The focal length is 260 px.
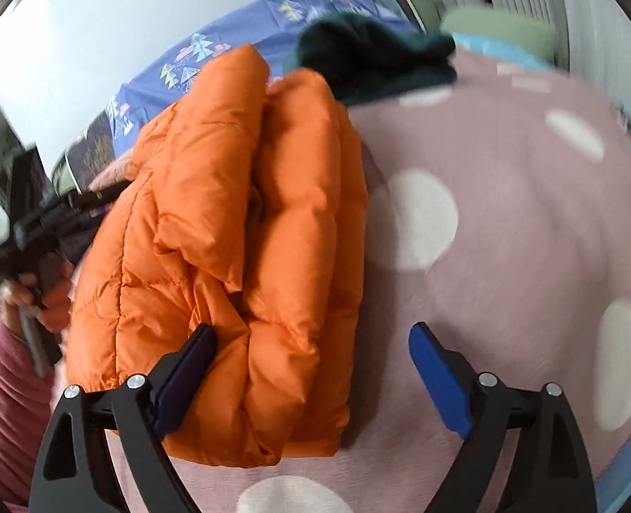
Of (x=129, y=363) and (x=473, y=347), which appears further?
(x=473, y=347)

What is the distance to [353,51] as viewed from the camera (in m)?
0.252

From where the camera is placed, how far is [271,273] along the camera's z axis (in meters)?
0.105

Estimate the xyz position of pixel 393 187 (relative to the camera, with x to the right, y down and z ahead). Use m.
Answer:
(0.057, -0.051, 0.184)

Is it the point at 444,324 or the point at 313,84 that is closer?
the point at 444,324

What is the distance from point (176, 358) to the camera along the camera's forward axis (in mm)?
78

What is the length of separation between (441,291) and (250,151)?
0.124 metres

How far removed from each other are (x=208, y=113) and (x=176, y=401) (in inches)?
5.22

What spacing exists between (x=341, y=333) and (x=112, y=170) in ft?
1.826

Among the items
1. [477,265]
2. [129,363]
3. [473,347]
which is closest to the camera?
[129,363]

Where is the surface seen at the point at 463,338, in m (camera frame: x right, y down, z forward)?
(0.074, 0.041, 0.113)

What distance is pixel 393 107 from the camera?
0.268 metres

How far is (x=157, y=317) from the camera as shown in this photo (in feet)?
0.330

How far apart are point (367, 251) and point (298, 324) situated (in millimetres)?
87

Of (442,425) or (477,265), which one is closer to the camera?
(442,425)

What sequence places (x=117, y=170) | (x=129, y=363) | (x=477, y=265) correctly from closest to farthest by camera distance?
(x=129, y=363) → (x=477, y=265) → (x=117, y=170)

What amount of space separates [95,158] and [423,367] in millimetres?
1652

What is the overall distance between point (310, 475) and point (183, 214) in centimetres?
14.1

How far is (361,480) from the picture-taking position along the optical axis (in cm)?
9.3

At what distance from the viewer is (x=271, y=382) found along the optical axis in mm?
86

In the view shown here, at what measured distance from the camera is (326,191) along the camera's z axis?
4.47 inches

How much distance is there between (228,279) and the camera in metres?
0.103

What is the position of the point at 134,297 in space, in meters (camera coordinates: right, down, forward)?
(-0.085, 0.019, 0.102)
